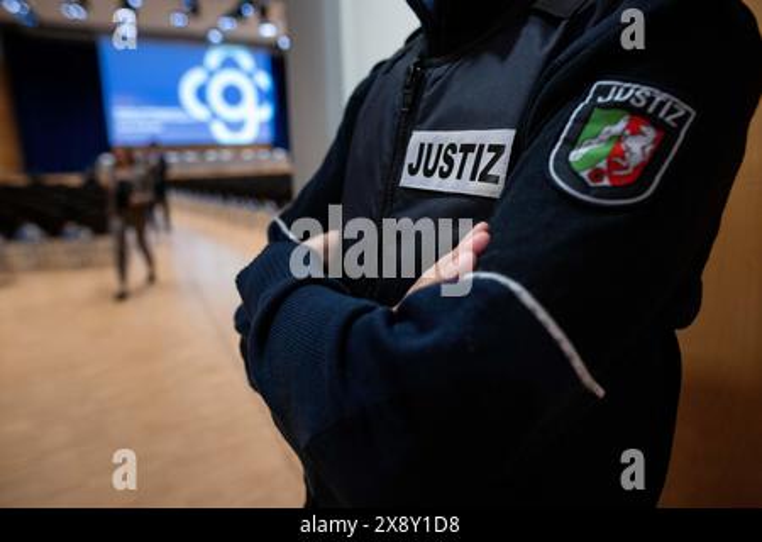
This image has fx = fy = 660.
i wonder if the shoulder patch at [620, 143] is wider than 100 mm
No.

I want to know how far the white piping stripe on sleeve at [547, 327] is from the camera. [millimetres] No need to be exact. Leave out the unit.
415

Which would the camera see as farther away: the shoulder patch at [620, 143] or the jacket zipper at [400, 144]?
jacket zipper

